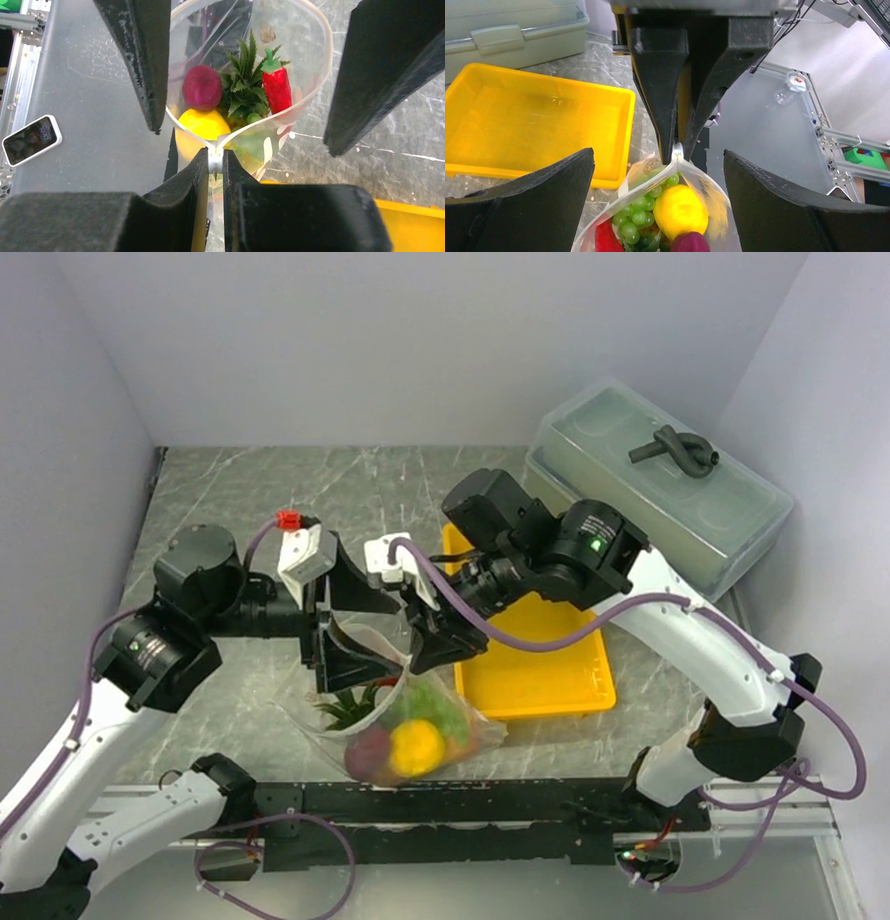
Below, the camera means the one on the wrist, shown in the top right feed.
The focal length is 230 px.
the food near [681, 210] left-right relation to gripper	right
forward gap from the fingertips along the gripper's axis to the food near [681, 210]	1.3 cm
